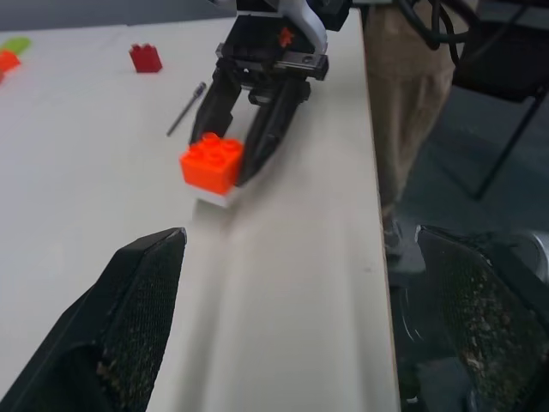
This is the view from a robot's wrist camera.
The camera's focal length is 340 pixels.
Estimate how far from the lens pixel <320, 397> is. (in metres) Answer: 0.158
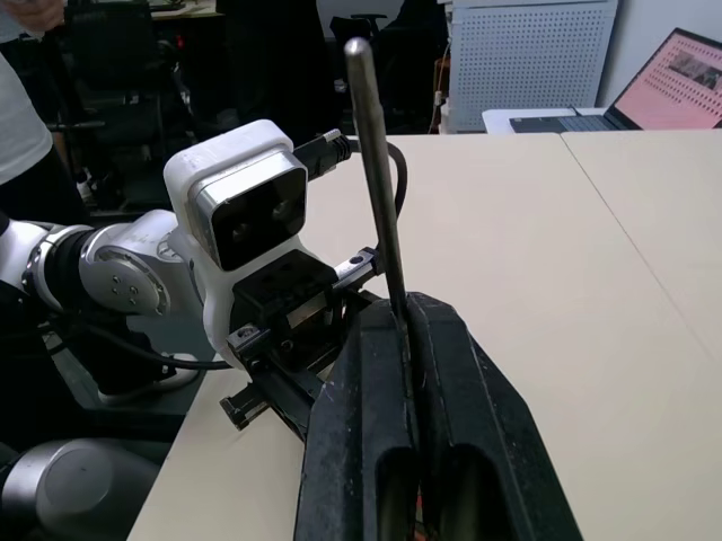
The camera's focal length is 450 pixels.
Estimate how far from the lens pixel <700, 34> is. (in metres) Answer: 0.951
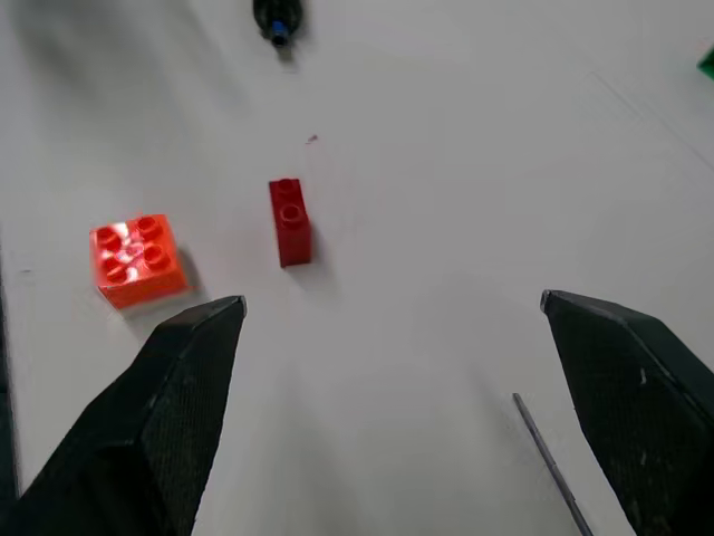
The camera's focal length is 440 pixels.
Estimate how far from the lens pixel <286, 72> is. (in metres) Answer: 0.288
